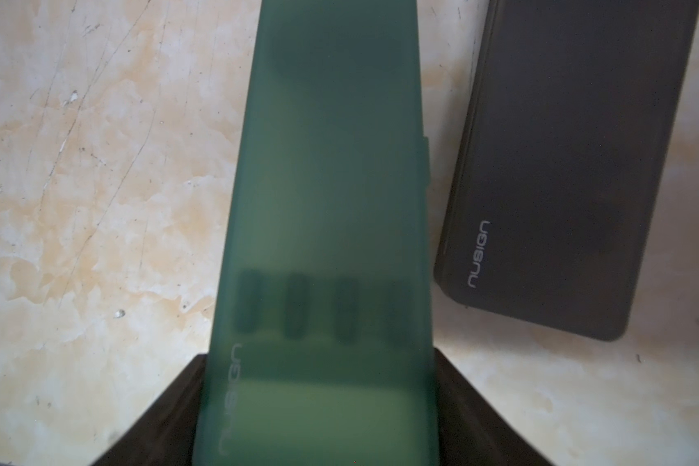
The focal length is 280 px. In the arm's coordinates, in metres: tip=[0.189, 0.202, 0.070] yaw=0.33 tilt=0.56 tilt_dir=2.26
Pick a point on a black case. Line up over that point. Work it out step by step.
Black case: at (587, 39)
Spot straight below the gripper: (336, 318)
Error right in the picture: about 0.107 m
Error up in the picture: about 0.120 m
Picture right, in the arm's axes = (cos(yaw), sin(yaw)) = (cos(0.33), sin(0.33)) = (0.946, 0.324)
Picture up, in the arm's axes = (-sin(yaw), cos(yaw)) = (-0.324, 0.946)
Move = error right * picture right + error up * picture up = 0.107 * (0.946, 0.324) + 0.120 * (-0.324, 0.946) = (0.062, 0.148) m
Target = tip + move = (0.189, 0.202) + (0.062, 0.148) = (0.251, 0.350) m
Length of the move = sqrt(0.062^2 + 0.148^2) = 0.160 m
Lined up before the move (within 0.02 m)? 0.160 >= 0.02, so no
